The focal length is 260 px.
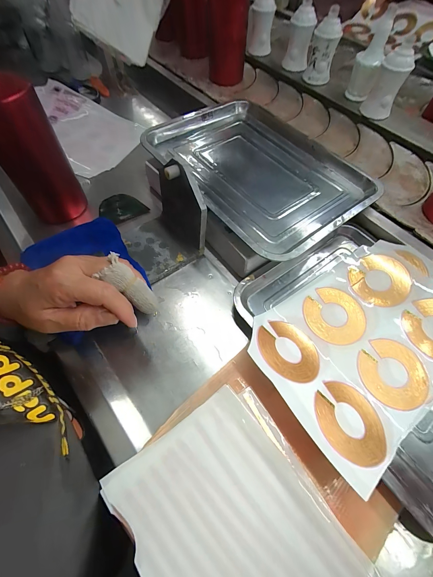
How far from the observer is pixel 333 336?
13.69 inches

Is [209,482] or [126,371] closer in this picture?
[209,482]

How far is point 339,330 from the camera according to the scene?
35.2cm

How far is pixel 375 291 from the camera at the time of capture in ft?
1.263

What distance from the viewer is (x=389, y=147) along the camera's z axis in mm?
521

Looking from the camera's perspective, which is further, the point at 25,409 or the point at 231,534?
the point at 231,534

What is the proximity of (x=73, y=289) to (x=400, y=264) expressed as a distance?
42.8 cm

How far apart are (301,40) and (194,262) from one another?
60.6cm

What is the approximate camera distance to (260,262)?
1.207 feet

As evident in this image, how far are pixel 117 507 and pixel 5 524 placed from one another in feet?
0.400

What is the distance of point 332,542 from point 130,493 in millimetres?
192

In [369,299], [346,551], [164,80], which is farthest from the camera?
[164,80]

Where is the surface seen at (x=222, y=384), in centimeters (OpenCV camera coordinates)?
(0.7, 11.3, 30.8)

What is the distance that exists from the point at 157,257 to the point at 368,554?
39.7 centimetres

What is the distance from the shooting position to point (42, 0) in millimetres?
737

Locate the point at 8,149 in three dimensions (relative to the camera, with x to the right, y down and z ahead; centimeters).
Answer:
(-26.8, -17.9, 33.9)

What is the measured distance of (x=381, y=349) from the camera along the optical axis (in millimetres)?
341

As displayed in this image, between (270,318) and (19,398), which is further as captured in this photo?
(270,318)

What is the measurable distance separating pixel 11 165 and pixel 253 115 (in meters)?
0.423

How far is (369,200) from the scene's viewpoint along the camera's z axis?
0.391m

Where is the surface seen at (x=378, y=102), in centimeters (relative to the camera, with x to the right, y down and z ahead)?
(33.2, -38.1, 53.9)

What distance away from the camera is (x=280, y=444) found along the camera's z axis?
281 millimetres

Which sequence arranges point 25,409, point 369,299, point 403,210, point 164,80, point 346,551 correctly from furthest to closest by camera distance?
1. point 164,80
2. point 403,210
3. point 369,299
4. point 346,551
5. point 25,409
